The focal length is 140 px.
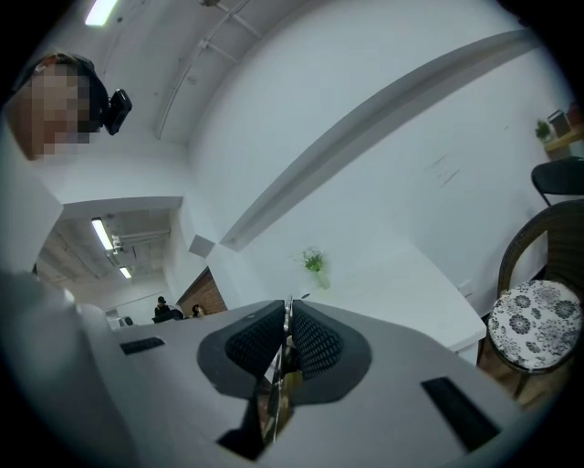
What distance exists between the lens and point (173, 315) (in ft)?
3.647

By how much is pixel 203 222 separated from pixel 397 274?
5.345ft

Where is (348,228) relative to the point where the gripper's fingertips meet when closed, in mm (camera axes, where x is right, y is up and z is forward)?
(339, 76, 675)

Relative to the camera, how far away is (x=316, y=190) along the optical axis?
2.818 ft

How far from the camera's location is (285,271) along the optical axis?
1.085 meters

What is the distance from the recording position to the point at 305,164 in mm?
825

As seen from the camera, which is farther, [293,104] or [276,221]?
[276,221]

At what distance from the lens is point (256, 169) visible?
0.895 meters

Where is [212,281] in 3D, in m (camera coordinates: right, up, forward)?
(-1.327, -0.801, 2.041)

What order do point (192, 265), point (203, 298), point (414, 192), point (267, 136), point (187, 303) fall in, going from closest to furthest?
point (414, 192), point (267, 136), point (192, 265), point (203, 298), point (187, 303)

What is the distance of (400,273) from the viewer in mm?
537

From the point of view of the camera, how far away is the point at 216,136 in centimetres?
114.8

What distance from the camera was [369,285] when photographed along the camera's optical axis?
0.624 m

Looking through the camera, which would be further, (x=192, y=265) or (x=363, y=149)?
(x=192, y=265)

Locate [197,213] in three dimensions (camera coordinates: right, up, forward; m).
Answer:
(-1.001, 0.206, 1.291)

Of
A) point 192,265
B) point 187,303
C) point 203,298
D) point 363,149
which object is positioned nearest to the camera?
point 363,149

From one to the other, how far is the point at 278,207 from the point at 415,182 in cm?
88.9

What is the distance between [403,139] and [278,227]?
0.991 metres

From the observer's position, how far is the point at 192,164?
4.990 ft

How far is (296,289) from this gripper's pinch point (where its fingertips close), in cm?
102.5

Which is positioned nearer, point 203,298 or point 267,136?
point 267,136

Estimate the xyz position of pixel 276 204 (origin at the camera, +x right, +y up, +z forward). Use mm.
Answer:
(-123, 221, 1049)

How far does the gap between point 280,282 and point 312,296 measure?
0.368m

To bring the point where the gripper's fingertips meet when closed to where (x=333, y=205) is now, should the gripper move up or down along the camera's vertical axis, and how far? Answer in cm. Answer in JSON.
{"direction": "up", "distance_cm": 22.1}

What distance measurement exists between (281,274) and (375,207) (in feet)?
2.775

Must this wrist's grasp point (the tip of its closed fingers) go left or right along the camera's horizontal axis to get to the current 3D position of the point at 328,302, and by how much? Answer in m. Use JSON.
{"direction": "right", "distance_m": 0.209}

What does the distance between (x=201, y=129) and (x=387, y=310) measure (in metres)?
2.421
